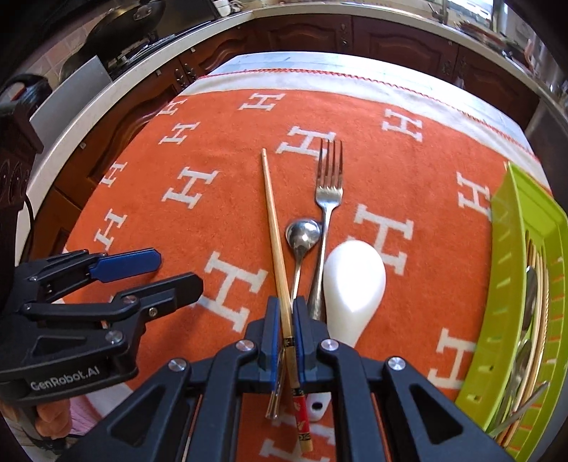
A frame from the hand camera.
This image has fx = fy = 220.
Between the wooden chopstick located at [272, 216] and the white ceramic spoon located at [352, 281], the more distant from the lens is the wooden chopstick.
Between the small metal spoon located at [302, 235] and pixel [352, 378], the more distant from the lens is the small metal spoon located at [302, 235].
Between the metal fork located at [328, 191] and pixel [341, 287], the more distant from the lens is the metal fork located at [328, 191].
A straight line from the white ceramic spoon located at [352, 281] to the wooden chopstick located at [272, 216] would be 7.3 cm long.
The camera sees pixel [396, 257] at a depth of 13.6 cm.
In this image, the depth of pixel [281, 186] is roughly 17.6 cm.
